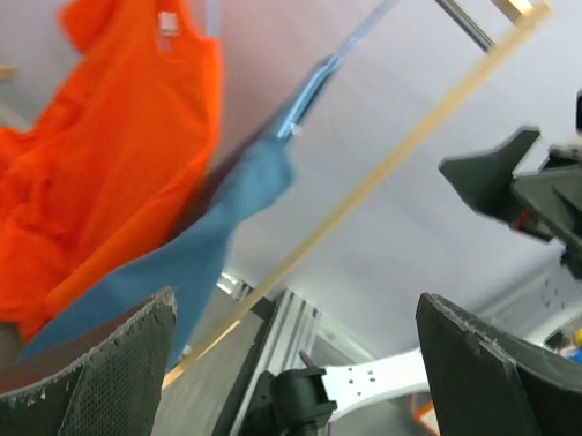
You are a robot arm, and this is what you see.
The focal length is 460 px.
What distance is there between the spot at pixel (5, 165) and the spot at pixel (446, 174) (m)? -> ~0.594 m
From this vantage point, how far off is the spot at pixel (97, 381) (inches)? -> Looks like 3.6 in.
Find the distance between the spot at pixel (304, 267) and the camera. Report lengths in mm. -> It's about 887 mm away.
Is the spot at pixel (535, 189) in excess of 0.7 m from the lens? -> no
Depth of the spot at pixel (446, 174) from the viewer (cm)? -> Its depth is about 42.4 cm.
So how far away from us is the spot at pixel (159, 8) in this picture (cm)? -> Its depth is about 50.3 cm.
